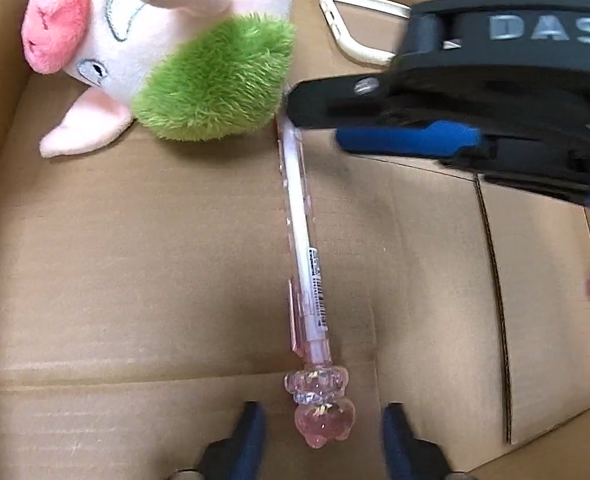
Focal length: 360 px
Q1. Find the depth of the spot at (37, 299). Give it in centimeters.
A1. 10.9

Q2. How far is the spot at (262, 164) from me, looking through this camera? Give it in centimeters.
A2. 15.5

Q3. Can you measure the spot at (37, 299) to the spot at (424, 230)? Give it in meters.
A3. 0.174

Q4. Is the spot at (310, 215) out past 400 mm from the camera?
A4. Nope

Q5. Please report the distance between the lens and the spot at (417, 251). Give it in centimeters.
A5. 16.6

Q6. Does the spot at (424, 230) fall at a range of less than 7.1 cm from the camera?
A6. Nope

